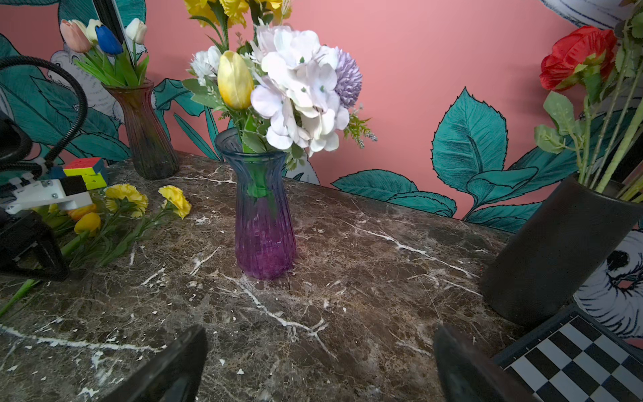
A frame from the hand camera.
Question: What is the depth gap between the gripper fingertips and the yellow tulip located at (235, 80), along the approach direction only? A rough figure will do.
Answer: Close to 0.16 m.

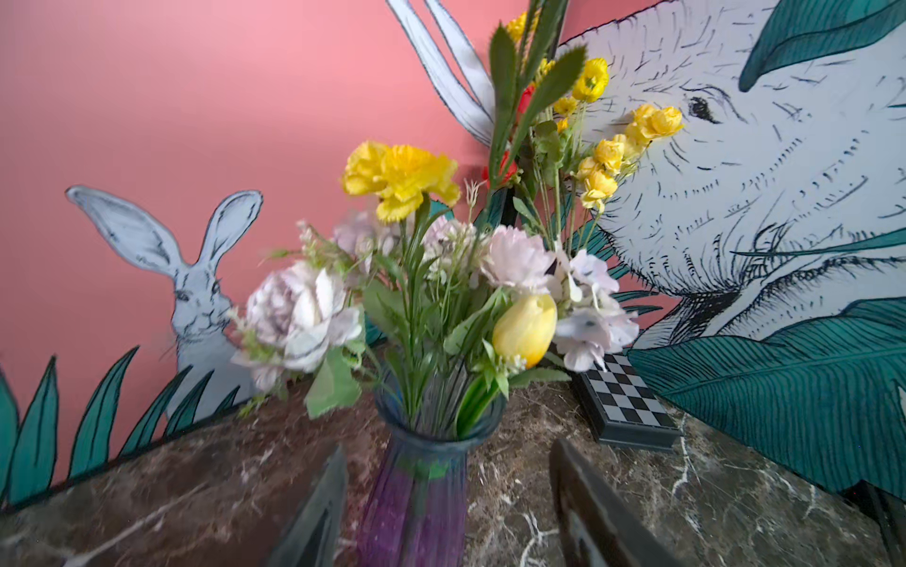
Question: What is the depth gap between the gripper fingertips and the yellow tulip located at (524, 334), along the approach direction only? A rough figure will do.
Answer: Close to 0.08 m.

